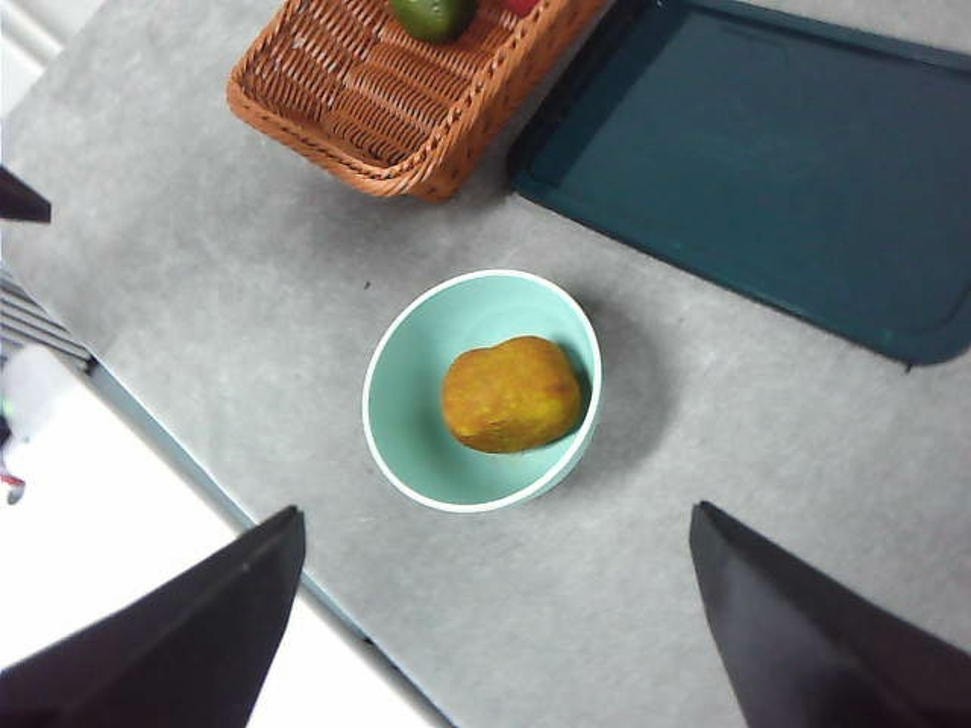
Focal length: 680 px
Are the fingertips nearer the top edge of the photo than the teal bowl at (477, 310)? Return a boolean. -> False.
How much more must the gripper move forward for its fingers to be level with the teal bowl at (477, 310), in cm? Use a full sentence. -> Only counting the approach direction, the teal bowl at (477, 310) is forward of the fingertip plane by 23.7 cm.
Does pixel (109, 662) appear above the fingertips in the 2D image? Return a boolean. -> False.
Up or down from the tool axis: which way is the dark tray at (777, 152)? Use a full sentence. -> To aim directly at the dark tray at (777, 152), the end effector must shift, in its own frame, up.
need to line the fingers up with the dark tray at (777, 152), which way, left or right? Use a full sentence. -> Compared with the jaws, the dark tray at (777, 152) is off to the right.
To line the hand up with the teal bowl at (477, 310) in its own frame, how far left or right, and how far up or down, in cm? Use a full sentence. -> In the gripper frame, pointing the fingers straight at the teal bowl at (477, 310) calls for a shift of 1.1 cm left and 3.1 cm down.
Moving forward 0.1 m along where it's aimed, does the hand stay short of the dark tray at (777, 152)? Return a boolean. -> True
